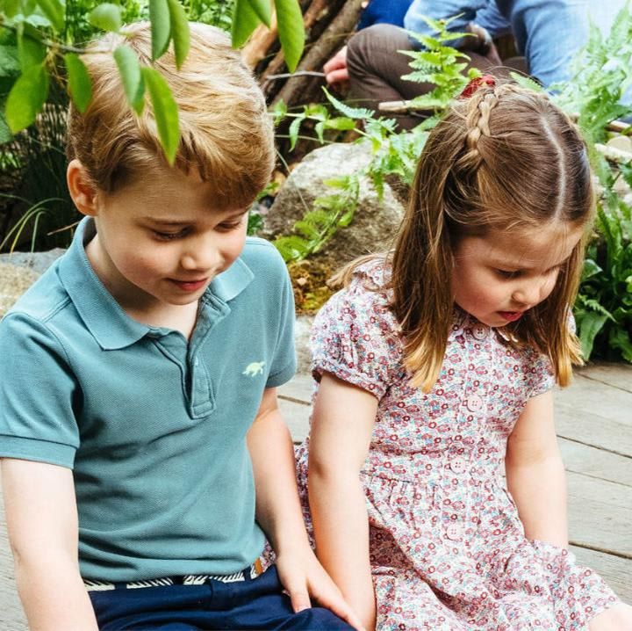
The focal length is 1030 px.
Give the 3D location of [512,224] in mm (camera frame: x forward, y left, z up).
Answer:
(1692, -322, 149)

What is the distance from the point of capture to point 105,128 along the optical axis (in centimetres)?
130

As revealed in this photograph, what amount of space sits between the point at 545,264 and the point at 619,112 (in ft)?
7.10

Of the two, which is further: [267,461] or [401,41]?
[401,41]

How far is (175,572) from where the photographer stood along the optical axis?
4.98 ft

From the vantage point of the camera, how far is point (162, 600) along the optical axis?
1.48 meters

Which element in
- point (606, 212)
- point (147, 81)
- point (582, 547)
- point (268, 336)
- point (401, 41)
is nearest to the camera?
point (147, 81)

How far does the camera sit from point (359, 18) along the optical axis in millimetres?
5727

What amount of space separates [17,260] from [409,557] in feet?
8.18

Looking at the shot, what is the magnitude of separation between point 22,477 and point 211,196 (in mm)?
444

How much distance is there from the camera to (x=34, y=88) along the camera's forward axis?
2.21 feet

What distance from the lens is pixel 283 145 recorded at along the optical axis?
19.1 feet

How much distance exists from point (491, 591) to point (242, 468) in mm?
525

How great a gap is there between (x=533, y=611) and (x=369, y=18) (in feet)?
13.6

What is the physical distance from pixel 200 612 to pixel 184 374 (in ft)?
1.14

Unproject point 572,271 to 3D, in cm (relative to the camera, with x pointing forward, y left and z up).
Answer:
(188, -47, 8)

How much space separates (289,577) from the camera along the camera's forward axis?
165 centimetres

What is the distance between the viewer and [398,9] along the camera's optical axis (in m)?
5.29

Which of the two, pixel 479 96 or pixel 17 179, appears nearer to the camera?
pixel 479 96

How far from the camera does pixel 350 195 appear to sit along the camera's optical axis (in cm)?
384

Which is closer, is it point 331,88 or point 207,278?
point 207,278

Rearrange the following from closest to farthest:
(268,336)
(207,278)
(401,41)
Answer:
(207,278) < (268,336) < (401,41)

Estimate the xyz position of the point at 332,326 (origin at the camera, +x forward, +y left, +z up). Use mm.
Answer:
(1854, -29, -20)
